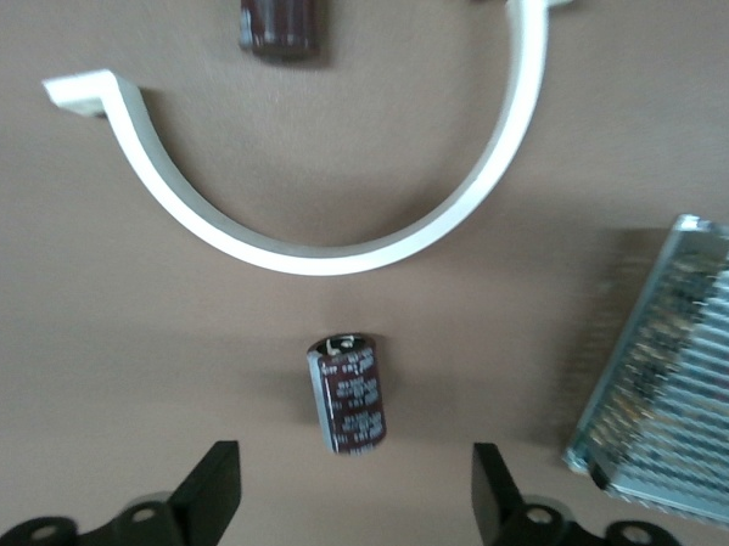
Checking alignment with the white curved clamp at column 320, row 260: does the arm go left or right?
Left
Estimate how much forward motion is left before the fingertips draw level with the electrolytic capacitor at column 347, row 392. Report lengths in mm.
37 mm
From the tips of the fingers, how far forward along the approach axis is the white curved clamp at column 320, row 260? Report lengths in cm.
3.0 cm
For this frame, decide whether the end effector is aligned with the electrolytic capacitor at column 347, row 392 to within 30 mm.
Yes
